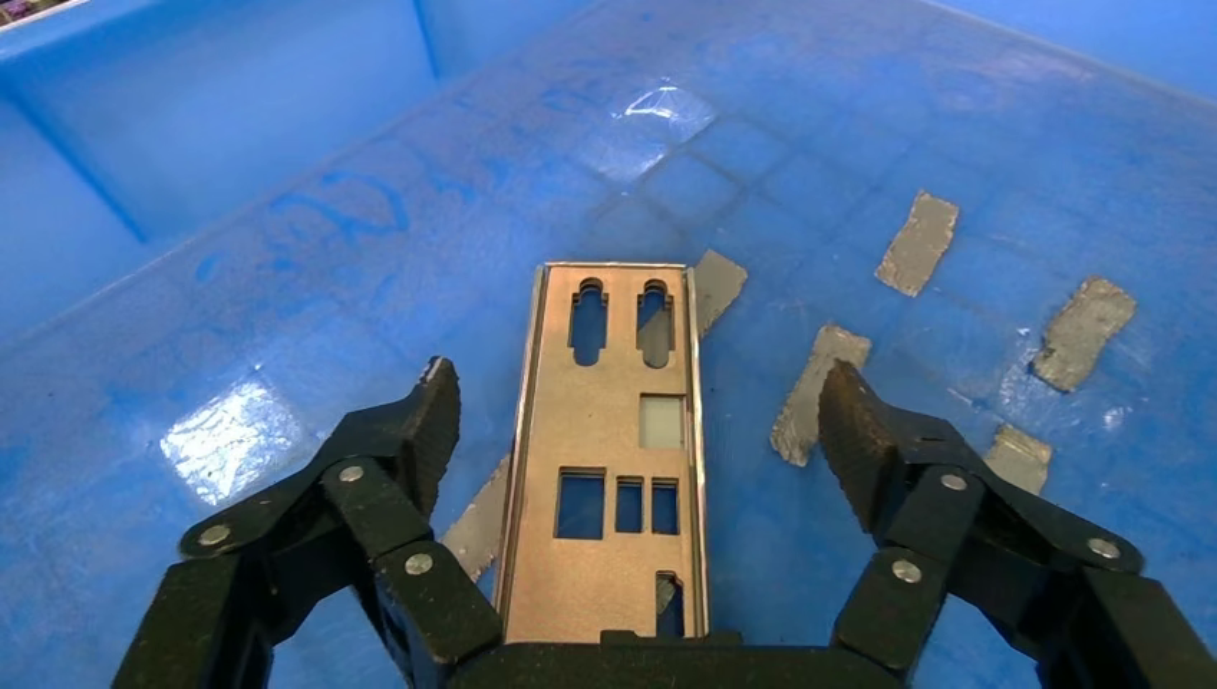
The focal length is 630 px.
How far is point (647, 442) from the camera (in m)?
0.162
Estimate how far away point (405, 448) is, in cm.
12.2
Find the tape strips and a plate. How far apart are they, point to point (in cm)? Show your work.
Tape strips: pixel (919, 241), depth ~ 20.3 cm
Plate: pixel (612, 458), depth ~ 15.8 cm
Offset in the image plane ~ 11.9 cm
Depth offset = 20.3 - 15.8 = 4.5 cm
Straight-line distance = sqrt(offset in the image plane**2 + depth offset**2) = sqrt(11.9**2 + 4.5**2) = 12.7 cm
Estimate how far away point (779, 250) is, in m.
0.204
